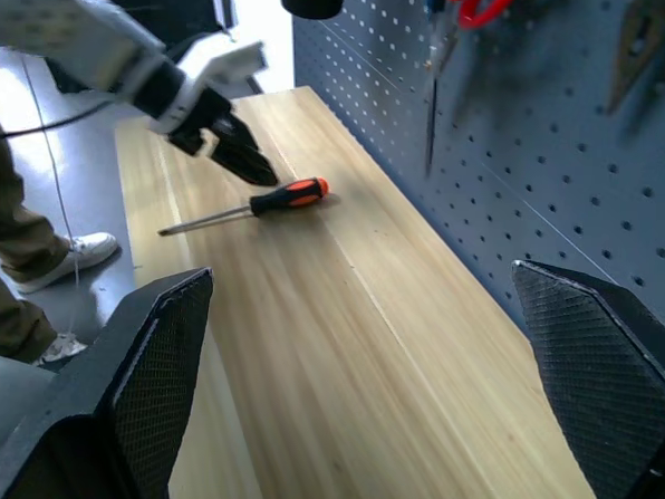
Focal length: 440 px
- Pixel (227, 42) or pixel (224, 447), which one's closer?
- pixel (224, 447)
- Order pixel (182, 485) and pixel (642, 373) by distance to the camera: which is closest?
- pixel (642, 373)
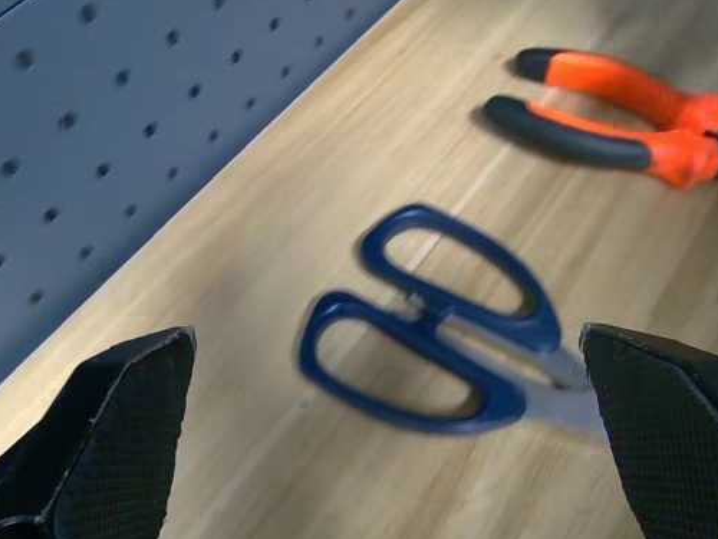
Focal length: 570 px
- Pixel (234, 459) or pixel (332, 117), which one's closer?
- pixel (234, 459)
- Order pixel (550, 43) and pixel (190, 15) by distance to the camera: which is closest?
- pixel (190, 15)
